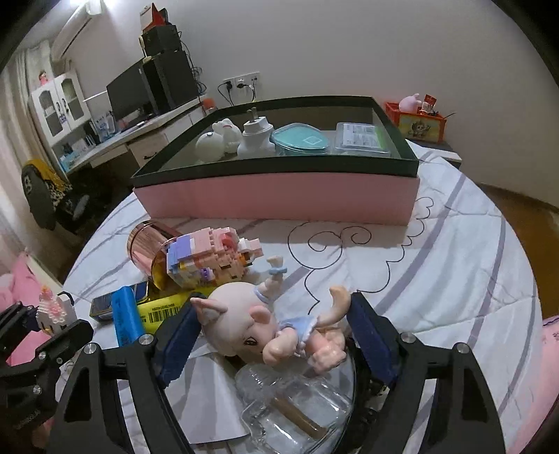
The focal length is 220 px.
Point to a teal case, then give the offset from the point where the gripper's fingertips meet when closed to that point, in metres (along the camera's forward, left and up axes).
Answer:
(301, 143), offset (0.076, -0.026, 0.135)

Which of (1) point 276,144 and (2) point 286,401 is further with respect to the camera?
(1) point 276,144

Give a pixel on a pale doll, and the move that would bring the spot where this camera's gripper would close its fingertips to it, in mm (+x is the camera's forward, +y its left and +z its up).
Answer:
[266, 324], offset (-37, 5, -2)

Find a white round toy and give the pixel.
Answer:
[209, 147]

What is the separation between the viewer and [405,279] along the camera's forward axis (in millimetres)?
121

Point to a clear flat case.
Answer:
[363,138]

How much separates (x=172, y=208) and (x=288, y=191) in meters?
0.13

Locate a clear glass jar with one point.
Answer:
[297, 397]

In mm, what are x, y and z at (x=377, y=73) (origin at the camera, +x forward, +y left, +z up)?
(822, -570, 917)

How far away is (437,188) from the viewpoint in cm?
17.1

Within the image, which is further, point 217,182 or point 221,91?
point 221,91

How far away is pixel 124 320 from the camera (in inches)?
4.34

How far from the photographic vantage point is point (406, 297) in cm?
11.2

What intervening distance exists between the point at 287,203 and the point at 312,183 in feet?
0.09

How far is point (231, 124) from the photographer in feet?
0.90

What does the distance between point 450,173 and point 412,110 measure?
38.82 inches

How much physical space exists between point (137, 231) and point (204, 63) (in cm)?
140.0

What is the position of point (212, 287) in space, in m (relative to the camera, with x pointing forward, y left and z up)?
(0.132, 0.039, -0.031)

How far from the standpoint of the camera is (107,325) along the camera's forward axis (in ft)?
0.45

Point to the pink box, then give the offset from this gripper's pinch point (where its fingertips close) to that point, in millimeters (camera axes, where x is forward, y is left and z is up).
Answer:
[279, 195], offset (38, -3, 71)

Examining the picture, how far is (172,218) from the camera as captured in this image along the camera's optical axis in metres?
0.22

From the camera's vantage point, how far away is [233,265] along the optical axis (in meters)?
0.13

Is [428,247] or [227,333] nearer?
[227,333]
